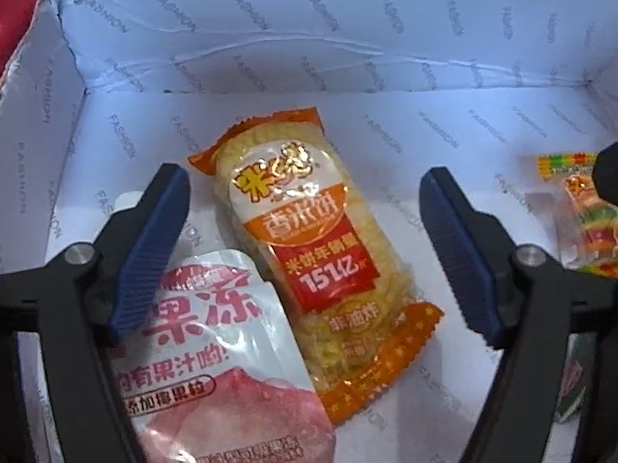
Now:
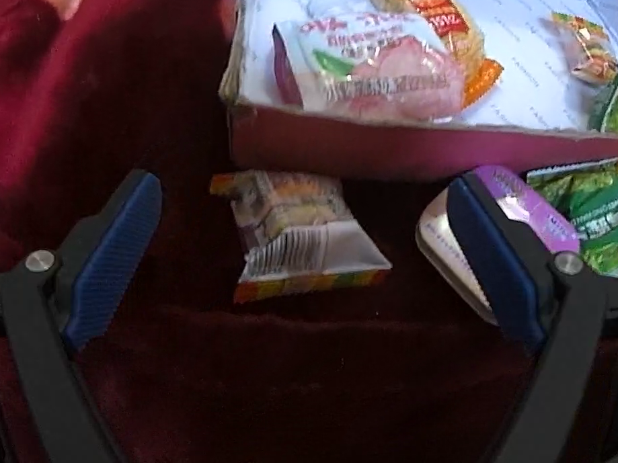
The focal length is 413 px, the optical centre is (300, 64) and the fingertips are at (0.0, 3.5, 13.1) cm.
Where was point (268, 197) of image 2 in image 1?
out of view
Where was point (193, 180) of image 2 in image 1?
out of view
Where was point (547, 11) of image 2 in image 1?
[529, 139]
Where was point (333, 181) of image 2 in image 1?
out of view
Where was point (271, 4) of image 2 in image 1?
[71, 228]
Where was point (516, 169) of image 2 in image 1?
out of view
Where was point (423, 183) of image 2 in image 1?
out of view
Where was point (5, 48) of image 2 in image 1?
out of view
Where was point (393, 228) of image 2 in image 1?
out of view
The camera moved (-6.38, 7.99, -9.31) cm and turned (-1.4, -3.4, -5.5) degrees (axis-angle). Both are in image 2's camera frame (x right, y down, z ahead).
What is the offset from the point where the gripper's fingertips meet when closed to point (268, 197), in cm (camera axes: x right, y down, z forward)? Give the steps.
Match in image 1: out of view, so can't triangulate
Depth ~ 12.1 cm
Right of the camera ~ -1.0 cm
Down from the camera ~ 4.1 cm
Offset = (right, down, depth) - fingertips = (-1.0, 4.1, 12.1) - (0.0, 3.5, 13.1) = (-1.0, 0.6, -1.0) cm
Between the fingers? yes
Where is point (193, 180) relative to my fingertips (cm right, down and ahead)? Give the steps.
Match in image 1: out of view, so can't triangulate
Depth ~ 14.3 cm
Right of the camera ~ -3.9 cm
Down from the camera ~ 4.2 cm
Offset = (right, down, depth) - fingertips = (-3.9, 4.2, 14.3) - (0.0, 3.5, 13.1) = (-3.9, 0.7, 1.2) cm
Between the fingers? maybe
